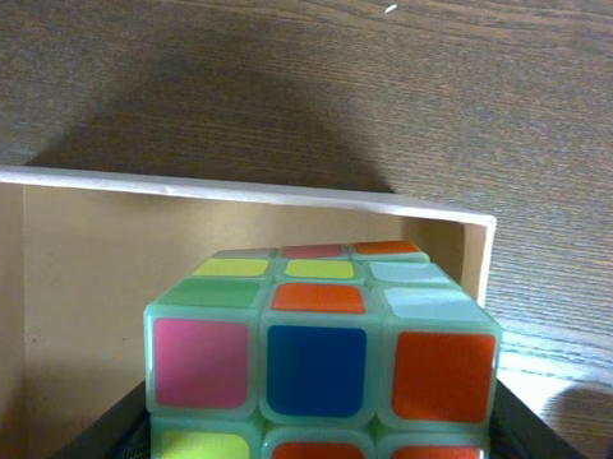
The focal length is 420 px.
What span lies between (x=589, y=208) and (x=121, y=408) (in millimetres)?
228

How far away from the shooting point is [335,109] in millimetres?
201

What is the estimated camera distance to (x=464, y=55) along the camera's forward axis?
0.199 m

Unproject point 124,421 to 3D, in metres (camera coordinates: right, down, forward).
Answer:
(-0.029, 0.030, 0.065)

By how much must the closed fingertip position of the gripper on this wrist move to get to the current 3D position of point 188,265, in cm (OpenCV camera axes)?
(-5.8, -1.6, 11.3)

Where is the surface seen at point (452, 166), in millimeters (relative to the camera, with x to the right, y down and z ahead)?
(72, -31, 206)

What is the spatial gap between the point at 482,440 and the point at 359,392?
0.066 feet

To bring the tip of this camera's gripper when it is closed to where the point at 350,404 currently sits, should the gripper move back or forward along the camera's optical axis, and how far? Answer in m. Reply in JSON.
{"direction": "back", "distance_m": 0.029}

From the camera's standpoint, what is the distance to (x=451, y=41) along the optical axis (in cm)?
19.8

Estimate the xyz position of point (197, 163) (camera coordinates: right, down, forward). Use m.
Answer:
(-0.053, -0.032, 0.202)

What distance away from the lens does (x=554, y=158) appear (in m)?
0.206

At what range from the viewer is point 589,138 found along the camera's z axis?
20.5cm

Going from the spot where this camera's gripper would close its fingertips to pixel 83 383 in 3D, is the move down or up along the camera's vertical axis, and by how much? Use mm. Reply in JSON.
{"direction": "down", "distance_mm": 46}

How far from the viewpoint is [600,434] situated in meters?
0.227

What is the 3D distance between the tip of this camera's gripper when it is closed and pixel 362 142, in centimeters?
13.6

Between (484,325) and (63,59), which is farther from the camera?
(63,59)

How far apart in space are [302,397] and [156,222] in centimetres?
16.0

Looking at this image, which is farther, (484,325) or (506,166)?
(506,166)

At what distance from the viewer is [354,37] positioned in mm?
196

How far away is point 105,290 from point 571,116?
0.815 feet

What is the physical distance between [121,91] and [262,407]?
181 mm

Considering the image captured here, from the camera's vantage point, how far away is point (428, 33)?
197mm

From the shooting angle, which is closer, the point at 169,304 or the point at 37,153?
the point at 169,304

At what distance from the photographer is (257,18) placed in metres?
0.194

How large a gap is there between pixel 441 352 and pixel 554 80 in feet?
0.633
